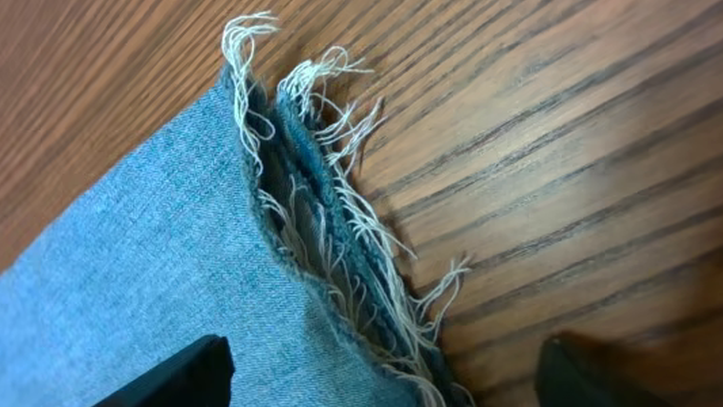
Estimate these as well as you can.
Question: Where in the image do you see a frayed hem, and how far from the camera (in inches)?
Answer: (335,215), 4.6in

